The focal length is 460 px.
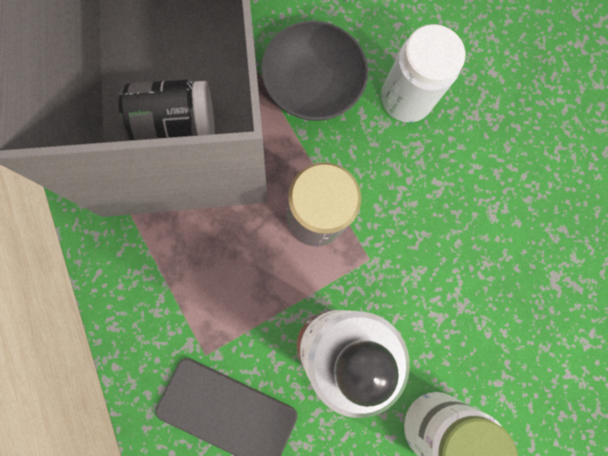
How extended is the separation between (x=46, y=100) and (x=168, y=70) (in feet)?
0.64

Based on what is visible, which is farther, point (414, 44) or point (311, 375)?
point (414, 44)

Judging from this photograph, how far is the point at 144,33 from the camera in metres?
0.59

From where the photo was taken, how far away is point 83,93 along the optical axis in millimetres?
510

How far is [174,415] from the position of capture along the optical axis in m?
0.51

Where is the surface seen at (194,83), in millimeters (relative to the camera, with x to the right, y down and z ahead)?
(-123, -162, 513)

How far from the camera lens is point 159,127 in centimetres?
50.1

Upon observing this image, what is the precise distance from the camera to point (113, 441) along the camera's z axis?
1118 millimetres

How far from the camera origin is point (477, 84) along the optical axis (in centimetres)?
61.0

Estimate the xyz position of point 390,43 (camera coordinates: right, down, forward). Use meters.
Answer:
(0.116, -0.248, 0.613)

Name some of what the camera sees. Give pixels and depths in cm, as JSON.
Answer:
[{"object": "phone", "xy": [225, 411], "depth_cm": 51.3}, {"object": "can", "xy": [321, 204], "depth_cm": 45.6}, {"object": "bowl", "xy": [315, 70], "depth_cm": 59.5}, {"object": "ball", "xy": [366, 373], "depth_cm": 28.3}]

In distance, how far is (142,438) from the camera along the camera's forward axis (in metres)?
0.51

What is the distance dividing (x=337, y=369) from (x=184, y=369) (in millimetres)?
281

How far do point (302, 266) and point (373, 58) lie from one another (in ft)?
0.96

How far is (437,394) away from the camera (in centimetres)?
51.8

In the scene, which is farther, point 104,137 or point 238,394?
point 104,137

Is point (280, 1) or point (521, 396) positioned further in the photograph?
point (280, 1)

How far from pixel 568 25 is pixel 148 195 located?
1.993ft
